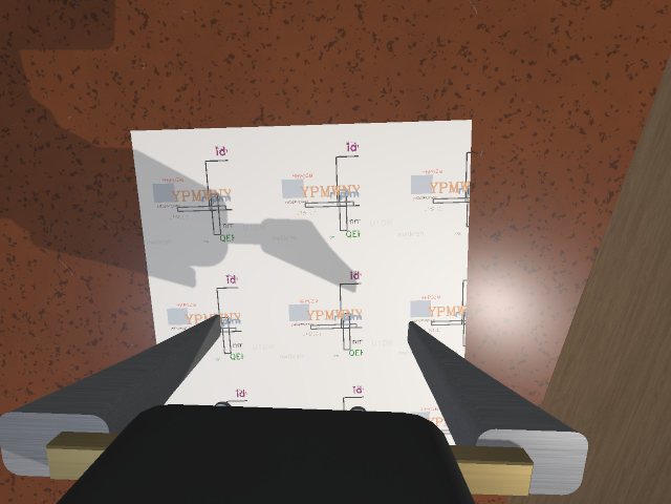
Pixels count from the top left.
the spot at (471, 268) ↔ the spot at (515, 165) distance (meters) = 0.070
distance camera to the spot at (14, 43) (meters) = 0.194
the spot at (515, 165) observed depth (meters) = 0.206
